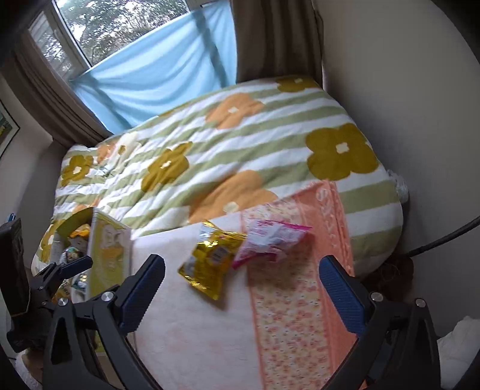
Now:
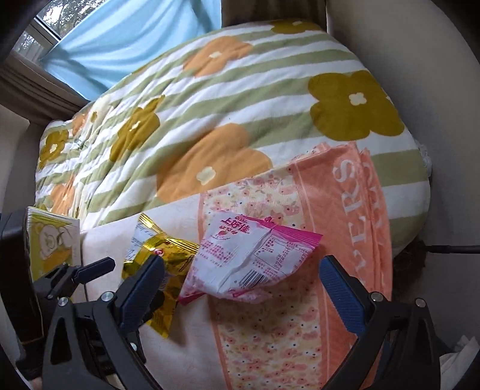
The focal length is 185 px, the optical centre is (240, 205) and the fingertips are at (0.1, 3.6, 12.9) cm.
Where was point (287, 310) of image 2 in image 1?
[295, 272]
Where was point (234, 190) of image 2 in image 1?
[261, 208]
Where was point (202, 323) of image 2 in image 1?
[242, 287]
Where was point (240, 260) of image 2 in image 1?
[271, 234]
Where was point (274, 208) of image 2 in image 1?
[285, 216]
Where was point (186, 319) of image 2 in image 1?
[230, 286]
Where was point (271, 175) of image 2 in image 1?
[282, 200]
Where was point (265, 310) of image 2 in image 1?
[281, 273]
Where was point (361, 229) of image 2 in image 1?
[332, 222]
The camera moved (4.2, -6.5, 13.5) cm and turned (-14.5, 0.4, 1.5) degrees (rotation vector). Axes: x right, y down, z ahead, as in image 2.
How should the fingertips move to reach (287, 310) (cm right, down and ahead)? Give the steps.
In image 1: (295, 272)
Lens distortion: too large to triangulate
Depth: about 14.5 cm
Right of the camera: about 4.3 cm
Down from the camera: about 9.5 cm
Offset = (right, down, depth) - fingertips = (4.3, 9.5, 14.5) - (0.1, 3.6, 12.9) = (4.2, 5.9, 1.6) cm
Between the fingers? no
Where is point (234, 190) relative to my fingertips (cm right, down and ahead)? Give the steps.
In image 1: (261, 208)
Lens distortion: small
With the camera's turn undone = (261, 208) rotated by (14.5, -0.4, -1.5) degrees = (260, 160)
Parallax in y = 160 - 190 = -30 px
Pixels from centre = 160 - 205 = -45 px
Depth = (focal length * move down - pixels from centre * move ahead) / parallax = (185 * (-6.5) - (-45) * 13.5) / (-30) = (-1202.5 - (-607.5)) / (-30) = -595 / (-30) = 19.8 cm
Right of the camera = (x - centre x) * depth / focal length = (234 - 240) * 19.8 / 185 = -0.6 cm
Down from the camera = (y - centre y) * depth / focal length = (190 - 205) * 19.8 / 185 = -1.6 cm
Offset = (right, down, depth) - fingertips = (-0.6, -1.6, 19.8) - (0.1, 3.6, 12.9) = (-0.7, -5.2, 6.9) cm
Between the fingers? no
